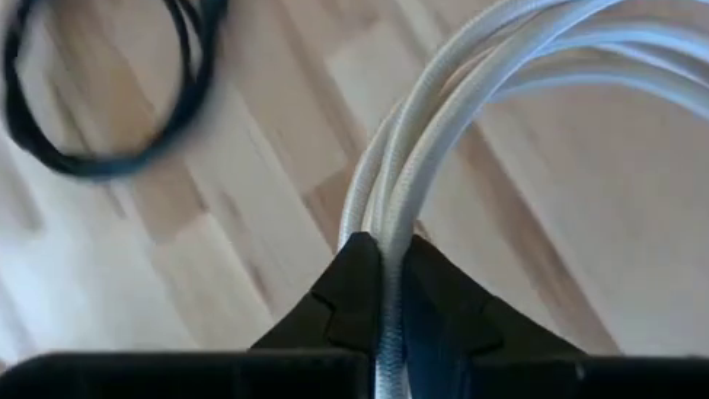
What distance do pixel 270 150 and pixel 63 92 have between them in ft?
0.417

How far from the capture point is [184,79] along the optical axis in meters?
0.231

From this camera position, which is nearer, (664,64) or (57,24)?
(664,64)

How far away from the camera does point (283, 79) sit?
23.1 centimetres

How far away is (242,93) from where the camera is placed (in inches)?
9.26

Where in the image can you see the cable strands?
[489, 91]

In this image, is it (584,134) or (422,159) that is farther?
(584,134)

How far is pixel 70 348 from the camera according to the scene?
0.857 feet

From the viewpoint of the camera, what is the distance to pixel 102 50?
0.250 meters

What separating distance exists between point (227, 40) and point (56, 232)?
14.5 centimetres

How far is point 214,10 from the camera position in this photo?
0.226 metres

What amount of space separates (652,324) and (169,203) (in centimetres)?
23.4

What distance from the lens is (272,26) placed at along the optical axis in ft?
0.757

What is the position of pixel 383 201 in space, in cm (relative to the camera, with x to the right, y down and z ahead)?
(0.6, 0.0, 9.7)

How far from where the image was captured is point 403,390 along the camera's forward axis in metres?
0.090

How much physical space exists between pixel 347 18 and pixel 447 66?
5.45 inches

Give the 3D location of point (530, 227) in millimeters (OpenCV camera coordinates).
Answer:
(78, 12, 211)

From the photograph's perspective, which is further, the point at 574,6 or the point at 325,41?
the point at 325,41
